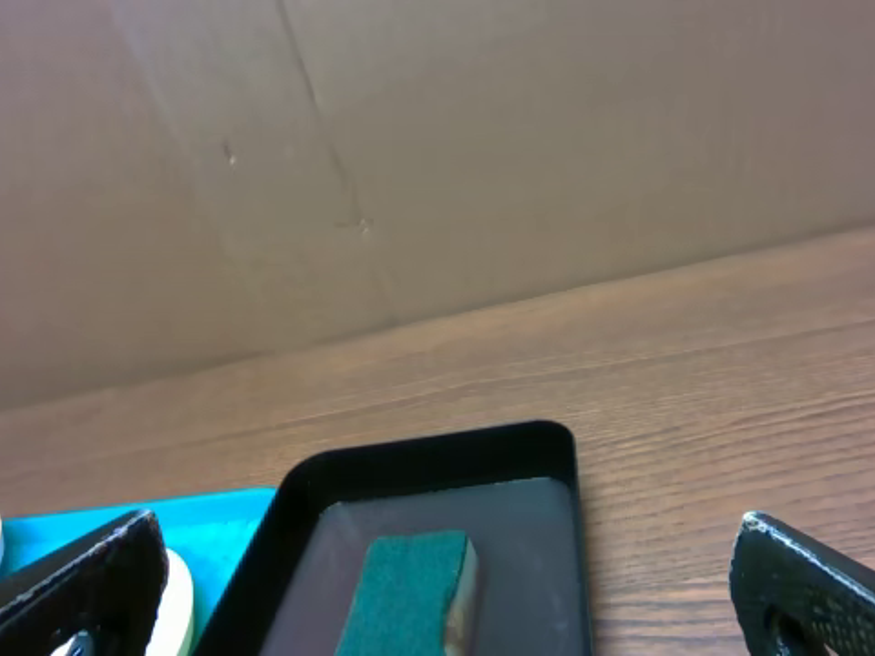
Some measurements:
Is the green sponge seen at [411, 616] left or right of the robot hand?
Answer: left
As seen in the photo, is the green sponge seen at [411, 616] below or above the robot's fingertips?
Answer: below
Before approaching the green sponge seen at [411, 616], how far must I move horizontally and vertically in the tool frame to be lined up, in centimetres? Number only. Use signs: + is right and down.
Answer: -1.6, 16.3
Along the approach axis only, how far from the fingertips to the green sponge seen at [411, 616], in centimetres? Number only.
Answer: 11.9
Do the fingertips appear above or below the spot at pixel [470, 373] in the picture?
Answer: below
